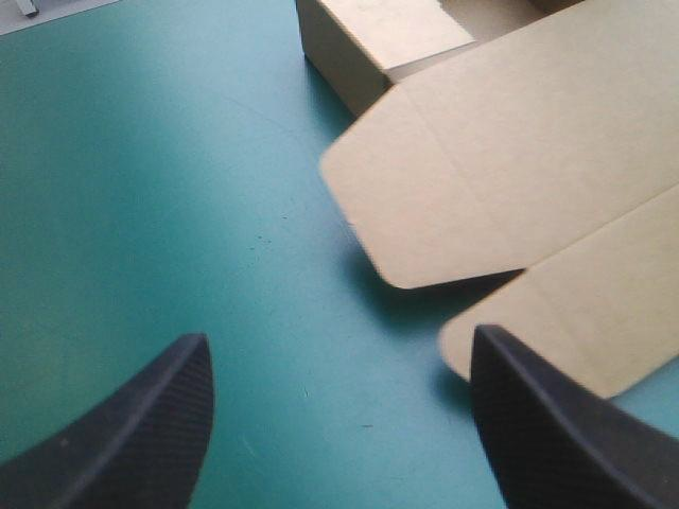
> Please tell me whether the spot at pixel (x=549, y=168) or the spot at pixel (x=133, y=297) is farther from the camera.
the spot at pixel (x=133, y=297)
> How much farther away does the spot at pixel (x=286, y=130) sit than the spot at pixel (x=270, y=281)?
roughly 10 cm
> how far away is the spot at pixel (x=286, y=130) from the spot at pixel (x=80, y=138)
roughly 22 cm
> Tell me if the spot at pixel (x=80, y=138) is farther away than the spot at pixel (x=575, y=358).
yes
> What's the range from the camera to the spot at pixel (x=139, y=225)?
roughly 50 cm
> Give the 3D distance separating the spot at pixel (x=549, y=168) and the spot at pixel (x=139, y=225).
roughly 36 cm
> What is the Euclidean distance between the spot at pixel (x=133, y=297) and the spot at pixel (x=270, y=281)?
roughly 12 cm
